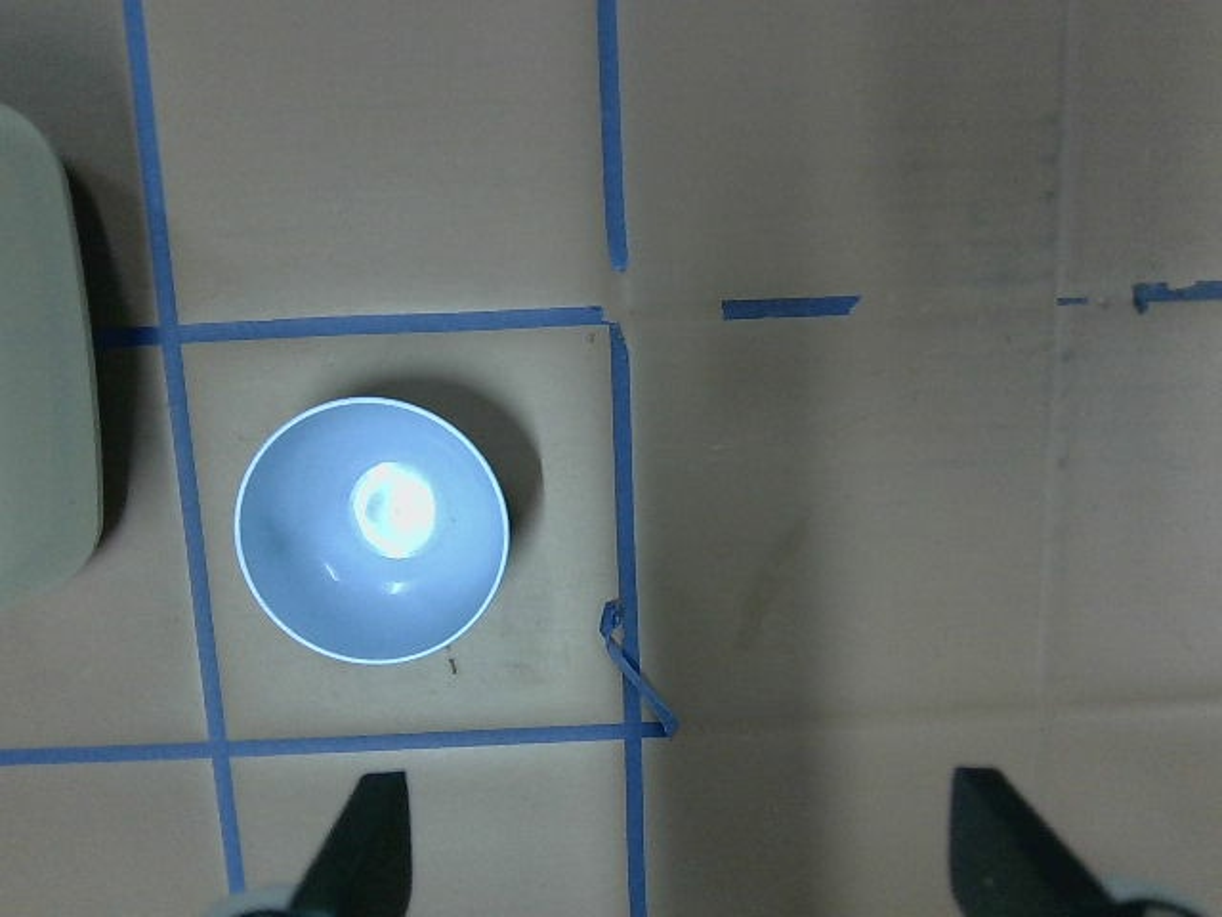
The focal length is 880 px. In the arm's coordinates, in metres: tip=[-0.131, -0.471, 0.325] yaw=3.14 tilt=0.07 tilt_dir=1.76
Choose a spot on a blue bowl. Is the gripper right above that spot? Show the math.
Blue bowl: pixel (371, 520)
Where the gripper would land: (630, 461)
Gap right in the image ~ -0.144 m
Gap up in the image ~ -0.031 m
Image right, in the arm's axes = (cos(yaw), sin(yaw)) = (cos(3.14), sin(3.14)) = (-1.000, 0.002)
Image up, in the arm's axes = (-sin(yaw), cos(yaw)) = (-0.002, -1.000)
Move = gap right * image right + gap up * image up = -0.144 * (-1.000, 0.002) + (-0.031) * (-0.002, -1.000) = (0.144, 0.031) m
Target = tip + move = (-0.131, -0.471) + (0.144, 0.031) = (0.013, -0.440) m
Length of the move = sqrt(0.144**2 + 0.031**2) = 0.147 m
Lined up (within 0.02 m)? 0.147 >= 0.02, so no
